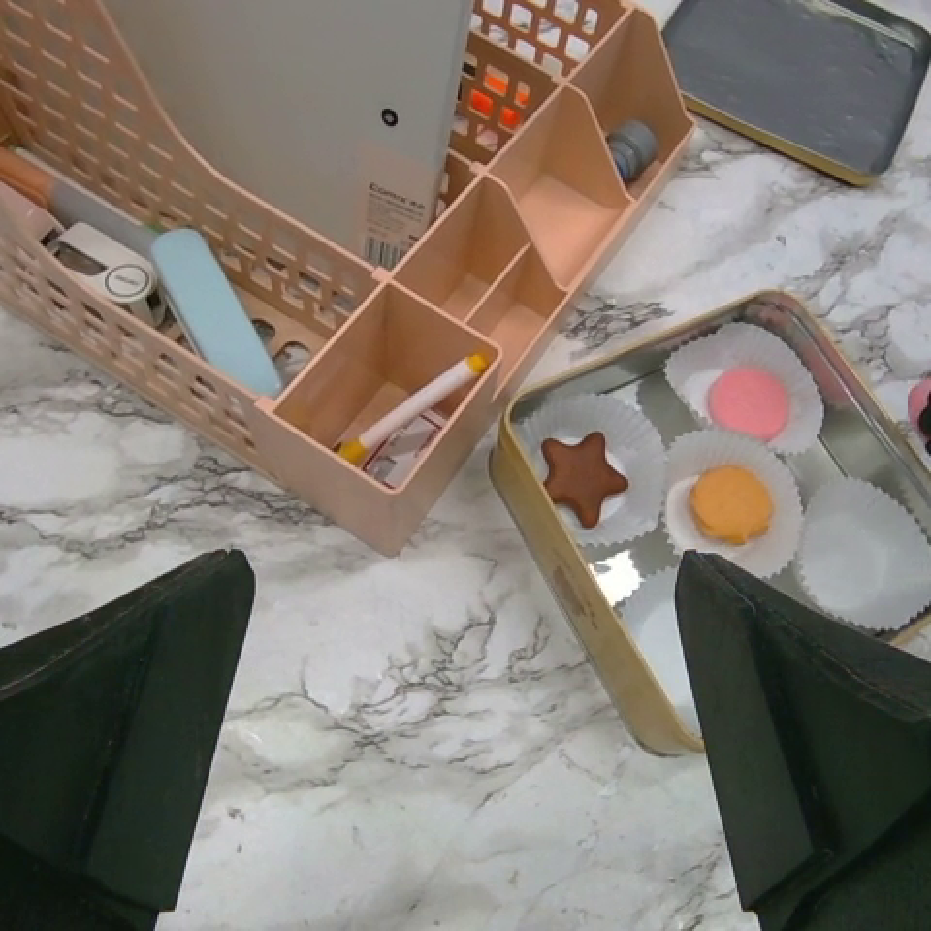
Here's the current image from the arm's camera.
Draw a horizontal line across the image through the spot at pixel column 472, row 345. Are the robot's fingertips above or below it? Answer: In the image, the robot's fingertips are below the spot at pixel column 472, row 345.
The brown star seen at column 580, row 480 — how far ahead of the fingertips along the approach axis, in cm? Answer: Approximately 16.7 centimeters.
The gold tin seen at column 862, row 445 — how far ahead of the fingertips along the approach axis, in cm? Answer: Approximately 18.5 centimeters.
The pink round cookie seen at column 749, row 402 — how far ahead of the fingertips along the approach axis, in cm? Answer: Approximately 22.3 centimeters.
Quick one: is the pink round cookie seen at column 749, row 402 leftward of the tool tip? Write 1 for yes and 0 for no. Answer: 0
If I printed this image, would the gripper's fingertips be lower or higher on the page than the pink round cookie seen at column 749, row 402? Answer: In the image, the gripper's fingertips appear lower than the pink round cookie seen at column 749, row 402.
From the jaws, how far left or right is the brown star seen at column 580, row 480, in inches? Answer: Roughly 2.0 inches right.
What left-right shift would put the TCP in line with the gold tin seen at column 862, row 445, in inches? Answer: From here, 7.9 inches right.
